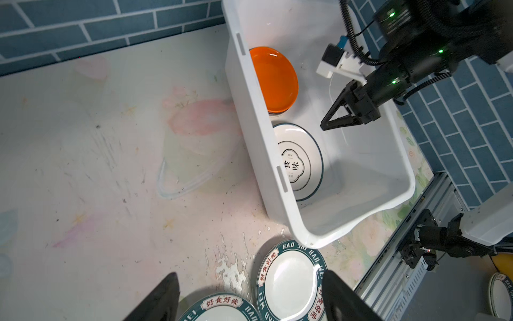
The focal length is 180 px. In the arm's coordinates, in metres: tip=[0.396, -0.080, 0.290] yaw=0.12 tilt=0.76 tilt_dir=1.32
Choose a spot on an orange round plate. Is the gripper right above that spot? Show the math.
Orange round plate: pixel (276, 76)
Where the gripper would land: (199, 238)
Error right in the image ≈ 0.158 m
Error up in the image ≈ 0.352 m
Image right, in the arm's axes = (cos(yaw), sin(yaw)) = (cos(0.12), sin(0.12)) = (0.993, 0.120)
Image up, in the arm's axes = (-sin(yaw), cos(yaw)) = (-0.120, 0.993)
Move = error right × image right + error up × image up = 0.158 × (0.993, 0.120) + 0.352 × (-0.120, 0.993) = (0.115, 0.368) m
Goal = tip + move = (0.396, -0.080) + (0.115, 0.368) = (0.511, 0.288) m
Distance to move = √(0.115² + 0.368²) = 0.386 m
Lined up (within 0.02 m)? 0.386 ≥ 0.02, so no
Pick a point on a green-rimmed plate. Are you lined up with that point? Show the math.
Green-rimmed plate: pixel (289, 291)
Where the gripper would land: (199, 238)
Error right in the image ≈ 0.196 m
Error up in the image ≈ -0.108 m
Image right, in the arm's axes = (cos(yaw), sin(yaw)) = (cos(0.12), sin(0.12)) = (0.993, 0.120)
Image up, in the arm's axes = (-sin(yaw), cos(yaw)) = (-0.120, 0.993)
Move = error right × image right + error up × image up = 0.196 × (0.993, 0.120) + (-0.108) × (-0.120, 0.993) = (0.208, -0.084) m
Goal = tip + move = (0.396, -0.080) + (0.208, -0.084) = (0.604, -0.164) m
Distance to move = √(0.208² + (-0.084)²) = 0.224 m
Lined up (within 0.02 m)? 0.224 ≥ 0.02, so no
